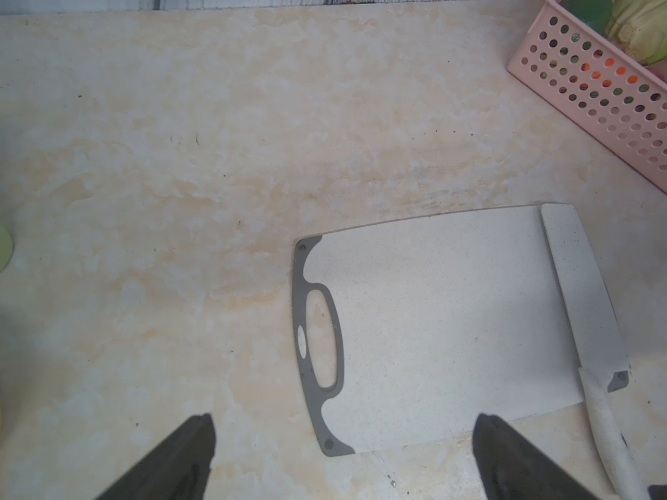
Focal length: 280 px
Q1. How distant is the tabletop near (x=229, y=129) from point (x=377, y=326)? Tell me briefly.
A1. Estimated: 25.6 centimeters.

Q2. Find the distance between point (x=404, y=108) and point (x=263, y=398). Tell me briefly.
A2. approx 33.9 centimeters

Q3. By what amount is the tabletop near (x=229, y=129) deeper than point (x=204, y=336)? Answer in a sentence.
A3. That's about 5.9 centimeters.

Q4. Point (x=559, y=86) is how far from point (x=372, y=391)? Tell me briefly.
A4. Just about 40.5 centimeters.

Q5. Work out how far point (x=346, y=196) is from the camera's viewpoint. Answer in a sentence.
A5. That's 30.8 centimeters.

